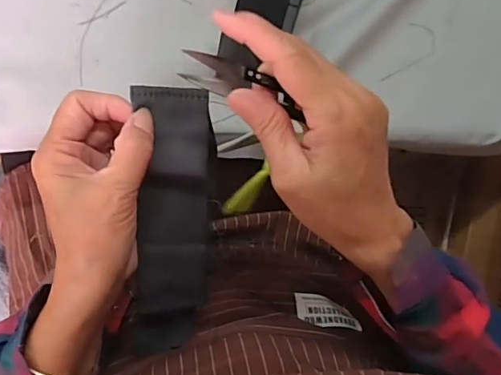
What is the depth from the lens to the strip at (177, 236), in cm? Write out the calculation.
Opposite edges: (172, 88), (172, 348)
Real size across the line of sight ≈ 17.5 cm
Apparent size = 348 - 88 = 260 px
Focal length ≈ 470 px
Depth = focal length * real size / apparent size = 470 * 17.5 / 260 = 31.6 cm
